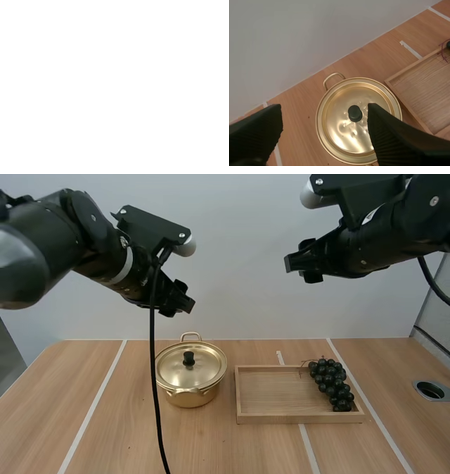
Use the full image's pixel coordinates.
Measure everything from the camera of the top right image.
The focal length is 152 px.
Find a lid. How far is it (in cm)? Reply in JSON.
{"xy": [341, 125], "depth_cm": 29.6}
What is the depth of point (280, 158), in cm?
36.2
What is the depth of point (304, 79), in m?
0.470
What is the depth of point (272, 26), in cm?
30.4
